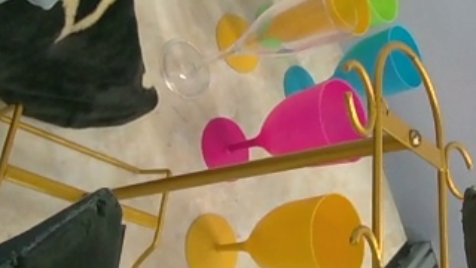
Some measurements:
- How far away from the fingertips is the rack at (388, 134) in meters? Round it.
- ~0.15 m
